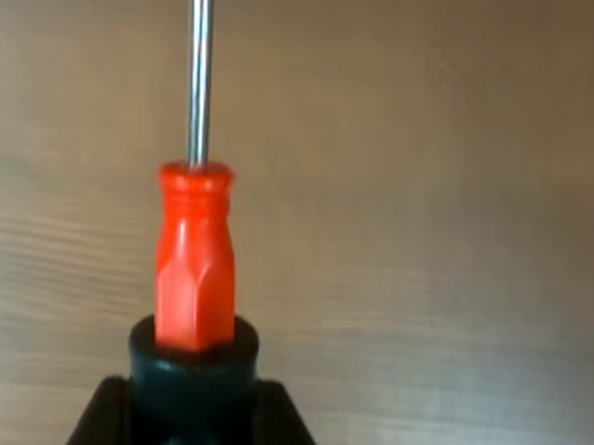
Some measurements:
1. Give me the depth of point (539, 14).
About 0.215 m
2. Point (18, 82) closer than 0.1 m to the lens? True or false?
False
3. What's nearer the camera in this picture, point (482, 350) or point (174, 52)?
Point (174, 52)
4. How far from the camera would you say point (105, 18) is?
About 0.196 m
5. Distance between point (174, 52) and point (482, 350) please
About 0.151 m
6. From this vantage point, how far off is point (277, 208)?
About 0.217 m
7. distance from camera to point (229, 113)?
About 0.208 m
